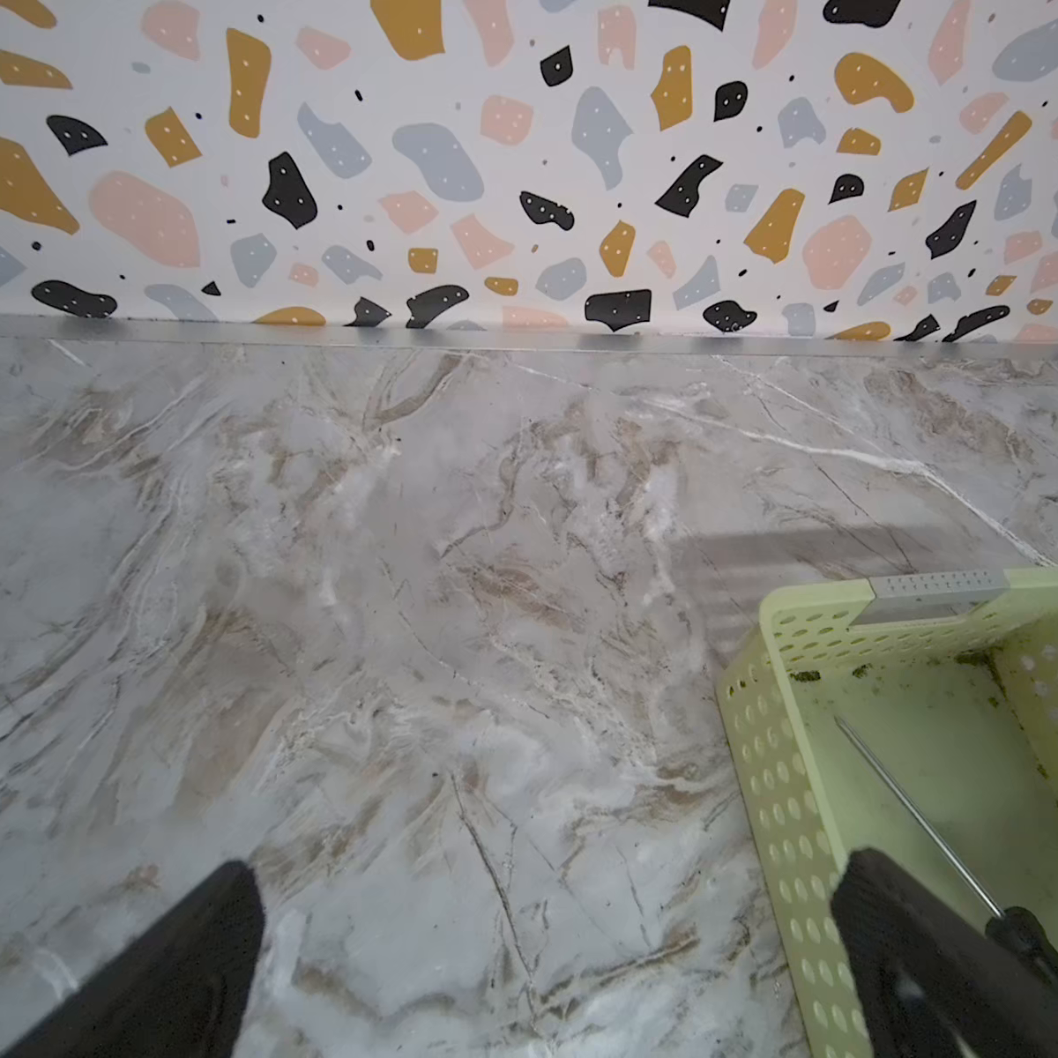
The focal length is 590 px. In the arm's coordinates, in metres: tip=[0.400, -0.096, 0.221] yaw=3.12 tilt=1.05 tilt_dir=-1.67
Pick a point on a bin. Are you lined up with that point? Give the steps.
Bin: at (776, 778)
Spot straight below the gripper: (481, 944)
Offset right in the image: about 0.131 m
Offset up in the image: about 0.058 m
Image right, in the arm's axes = (cos(yaw), sin(yaw)) = (cos(3.12), sin(3.12)) = (-1.000, 0.022)
Image up, in the arm's axes = (-sin(yaw), cos(yaw)) = (-0.022, -1.000)
Move = offset right * image right + offset up * image up = 0.131 * (-1.000, 0.022) + 0.058 * (-0.022, -1.000) = (-0.132, -0.055) m
Goal = tip + move = (0.400, -0.096) + (-0.132, -0.055) = (0.268, -0.151) m
Length of the move = sqrt((-0.132)^2 + (-0.055)^2) = 0.143 m
Lined up (within 0.02 m)? 0.143 >= 0.02, so no
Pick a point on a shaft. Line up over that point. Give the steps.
Shaft: at (911, 806)
Spot straight below the gripper: (481, 944)
Offset right in the image: about 0.229 m
Offset up in the image: about 0.057 m
Image right, in the arm's axes = (cos(yaw), sin(yaw)) = (cos(3.12), sin(3.12)) = (-1.000, 0.022)
Image up, in the arm's axes = (-sin(yaw), cos(yaw)) = (-0.022, -1.000)
Move = offset right * image right + offset up * image up = 0.229 * (-1.000, 0.022) + 0.057 * (-0.022, -1.000) = (-0.230, -0.052) m
Goal = tip + move = (0.400, -0.096) + (-0.230, -0.052) = (0.170, -0.148) m
Length of the move = sqrt((-0.230)^2 + (-0.052)^2) = 0.236 m
Lined up to begin with (within 0.02 m)? 0.236 >= 0.02, so no
